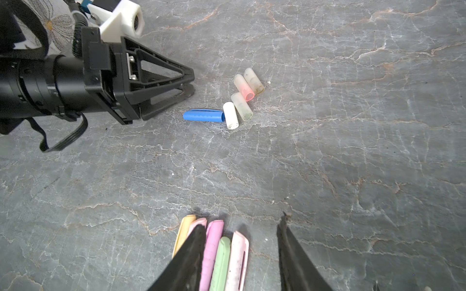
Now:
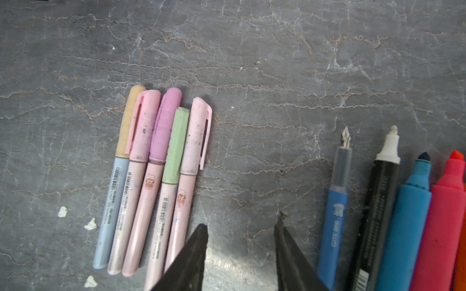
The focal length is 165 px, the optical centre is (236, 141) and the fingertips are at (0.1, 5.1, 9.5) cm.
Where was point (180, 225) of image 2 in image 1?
out of view
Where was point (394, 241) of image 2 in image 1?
out of view
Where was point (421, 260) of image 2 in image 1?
out of view
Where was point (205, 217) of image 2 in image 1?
out of view
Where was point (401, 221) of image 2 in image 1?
out of view
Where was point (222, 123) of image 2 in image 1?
[257, 254]
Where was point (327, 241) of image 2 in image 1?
out of view
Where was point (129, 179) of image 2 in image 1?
out of view
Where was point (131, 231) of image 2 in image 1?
out of view
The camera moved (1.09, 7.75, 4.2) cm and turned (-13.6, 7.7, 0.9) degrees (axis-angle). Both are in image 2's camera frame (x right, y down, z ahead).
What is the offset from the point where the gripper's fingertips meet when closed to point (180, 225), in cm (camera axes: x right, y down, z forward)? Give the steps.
In image 1: out of view, so can't triangulate
Depth: about 12.6 cm
Right of the camera: about -4.3 cm
Down from the camera: about 6.0 cm
From the fingertips = (right, down, depth) - fingertips = (-4.3, 6.0, 12.6) - (0.1, 5.1, 9.5) = (-4.4, 0.9, 3.1) cm
Would the fingertips close on that exact spot? no
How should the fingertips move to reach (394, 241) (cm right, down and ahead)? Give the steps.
In image 1: out of view, so can't triangulate
Depth: about 10.6 cm
Right of the camera: about 10.1 cm
Down from the camera: about 6.0 cm
From the fingertips = (right, down, depth) - fingertips = (10.1, 6.0, 10.6) - (0.1, 5.1, 9.5) = (10.0, 0.9, 1.1) cm
Would the fingertips close on that exact spot? no
